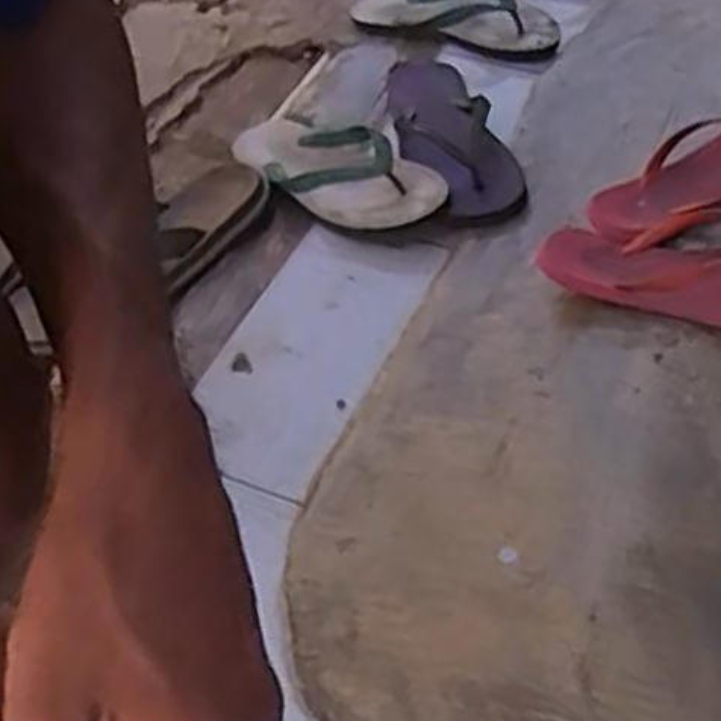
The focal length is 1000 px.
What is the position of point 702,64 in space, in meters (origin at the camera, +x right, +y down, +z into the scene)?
(0.352, -0.306, 1.010)

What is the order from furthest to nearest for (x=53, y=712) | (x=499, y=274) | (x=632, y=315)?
(x=499, y=274), (x=632, y=315), (x=53, y=712)

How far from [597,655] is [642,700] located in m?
0.04

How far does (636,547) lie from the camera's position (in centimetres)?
62.0

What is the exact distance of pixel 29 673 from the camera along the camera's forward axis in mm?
239

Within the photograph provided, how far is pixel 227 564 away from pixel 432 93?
0.89m

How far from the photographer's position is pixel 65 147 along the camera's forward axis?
32.4 centimetres

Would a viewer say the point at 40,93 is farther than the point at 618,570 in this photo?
No

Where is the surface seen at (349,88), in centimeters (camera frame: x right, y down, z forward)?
(-1.2, -30.4, 112.2)

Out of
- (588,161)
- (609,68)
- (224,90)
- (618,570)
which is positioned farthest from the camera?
(224,90)

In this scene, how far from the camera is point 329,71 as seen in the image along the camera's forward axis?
113.1cm

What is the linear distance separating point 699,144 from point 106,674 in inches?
29.76

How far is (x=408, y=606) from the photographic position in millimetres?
653

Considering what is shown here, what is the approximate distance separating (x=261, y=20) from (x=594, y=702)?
974mm

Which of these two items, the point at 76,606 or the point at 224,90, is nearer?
the point at 76,606

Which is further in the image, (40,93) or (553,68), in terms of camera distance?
(553,68)

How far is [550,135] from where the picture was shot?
3.322ft

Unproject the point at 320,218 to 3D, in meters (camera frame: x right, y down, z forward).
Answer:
(-0.037, -0.134, 0.950)

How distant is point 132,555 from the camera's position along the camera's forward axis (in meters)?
0.25

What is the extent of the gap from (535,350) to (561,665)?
0.27 m

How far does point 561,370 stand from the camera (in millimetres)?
753

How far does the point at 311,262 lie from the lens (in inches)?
36.91

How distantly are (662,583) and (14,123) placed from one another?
452 millimetres
